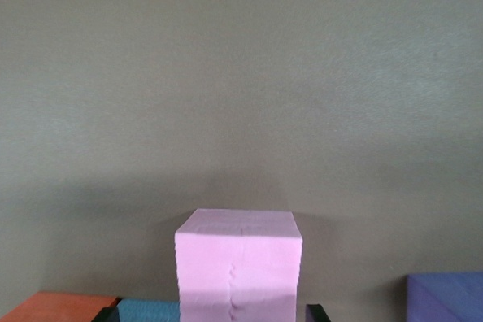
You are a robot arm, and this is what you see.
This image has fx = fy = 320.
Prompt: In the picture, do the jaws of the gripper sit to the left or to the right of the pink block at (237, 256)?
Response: left

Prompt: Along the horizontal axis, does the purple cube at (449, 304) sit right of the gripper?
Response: Yes.

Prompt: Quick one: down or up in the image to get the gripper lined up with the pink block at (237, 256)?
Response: up

